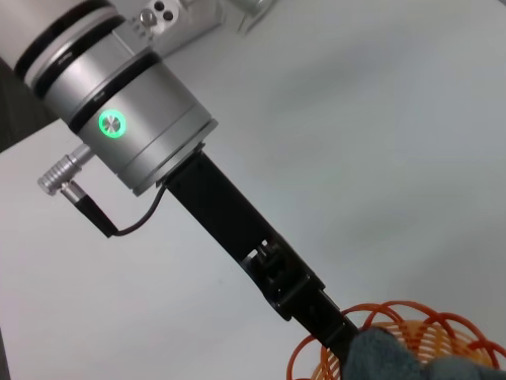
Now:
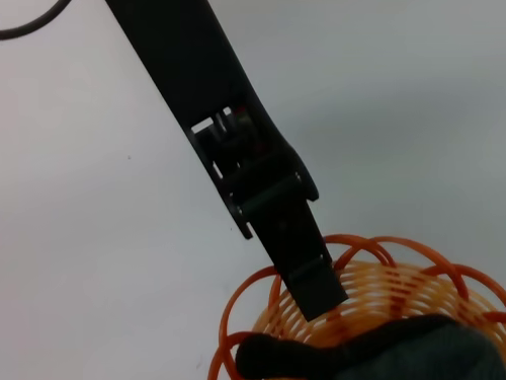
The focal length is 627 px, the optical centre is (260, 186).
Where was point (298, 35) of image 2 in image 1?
[331, 156]
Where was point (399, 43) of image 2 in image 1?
[410, 144]
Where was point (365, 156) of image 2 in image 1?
[401, 238]
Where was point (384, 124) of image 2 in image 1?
[410, 210]
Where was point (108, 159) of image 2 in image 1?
[207, 281]
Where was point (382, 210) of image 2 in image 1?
[422, 278]
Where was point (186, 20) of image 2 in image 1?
[226, 201]
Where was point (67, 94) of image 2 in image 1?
[170, 239]
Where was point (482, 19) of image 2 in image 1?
[472, 111]
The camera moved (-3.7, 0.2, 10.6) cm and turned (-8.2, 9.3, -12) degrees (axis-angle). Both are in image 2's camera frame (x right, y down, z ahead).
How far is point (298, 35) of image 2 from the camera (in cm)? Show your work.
In image 1: (331, 156)
Lens distortion: small
With the camera's turn undone = (331, 156) rotated by (8.2, -9.3, 12) degrees = (244, 71)
Parallax in x = 244 − 298 = -54 px
Pixels from centre = 244 − 260 = -16 px
Depth = (focal length × move right − pixels from centre × move ahead) / parallax = (627 × (-3.7) − (-16) × 10.6) / (-54) = (-2319.9 − (-169.6)) / (-54) = -2150.3 / (-54) = 39.8 cm
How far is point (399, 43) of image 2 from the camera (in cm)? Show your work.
In image 1: (410, 144)
Lens distortion: small
With the camera's turn undone = (410, 144) rotated by (8.2, -9.3, 12) degrees = (322, 77)
Parallax in x = 322 − 399 = -77 px
Pixels from centre = 322 − 260 = 62 px
Depth = (focal length × move right − pixels from centre × move ahead) / parallax = (627 × (-3.7) − 62 × 10.6) / (-77) = (-2319.9 − 657.2) / (-77) = -2977.1 / (-77) = 38.7 cm
